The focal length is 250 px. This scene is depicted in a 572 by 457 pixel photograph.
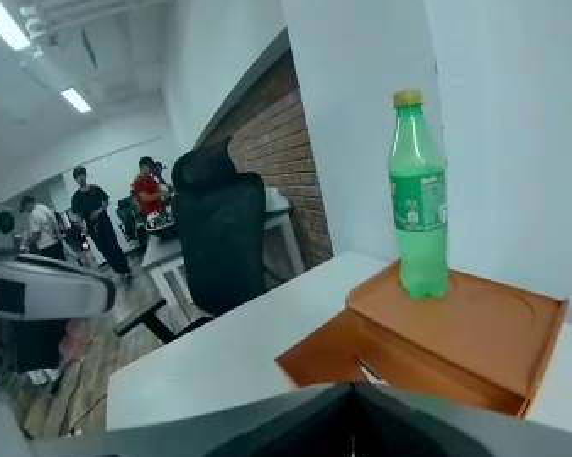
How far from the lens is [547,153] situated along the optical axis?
297 mm

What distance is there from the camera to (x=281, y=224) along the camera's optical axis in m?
1.424

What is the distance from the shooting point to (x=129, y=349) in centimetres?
191.0

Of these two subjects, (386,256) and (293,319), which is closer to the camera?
(293,319)

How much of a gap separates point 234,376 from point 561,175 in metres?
0.643

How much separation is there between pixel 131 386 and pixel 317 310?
1.179ft

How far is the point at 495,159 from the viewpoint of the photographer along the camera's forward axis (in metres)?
0.387

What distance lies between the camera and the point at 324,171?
2.171 feet

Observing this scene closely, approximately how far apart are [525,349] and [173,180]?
120.1cm

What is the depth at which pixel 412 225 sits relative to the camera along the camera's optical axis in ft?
0.795

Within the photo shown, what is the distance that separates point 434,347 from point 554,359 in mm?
176

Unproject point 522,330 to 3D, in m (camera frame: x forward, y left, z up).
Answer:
(0.166, -0.226, -0.097)

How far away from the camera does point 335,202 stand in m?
0.652

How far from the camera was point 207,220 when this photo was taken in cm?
99.3

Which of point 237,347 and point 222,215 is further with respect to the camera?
point 222,215

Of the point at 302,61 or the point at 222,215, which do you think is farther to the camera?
the point at 222,215

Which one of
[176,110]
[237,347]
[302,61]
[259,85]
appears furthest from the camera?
[176,110]

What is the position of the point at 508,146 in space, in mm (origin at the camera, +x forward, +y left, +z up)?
(361, -409, 174)

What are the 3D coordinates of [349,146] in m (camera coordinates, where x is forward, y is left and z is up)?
(0.531, -0.131, 0.180)

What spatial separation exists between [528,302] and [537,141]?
0.325 metres

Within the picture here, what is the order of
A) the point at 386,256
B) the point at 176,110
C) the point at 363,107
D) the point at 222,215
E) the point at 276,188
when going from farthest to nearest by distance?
1. the point at 176,110
2. the point at 276,188
3. the point at 222,215
4. the point at 386,256
5. the point at 363,107

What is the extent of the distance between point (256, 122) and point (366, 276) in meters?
1.257

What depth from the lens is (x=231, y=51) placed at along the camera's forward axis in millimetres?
1131
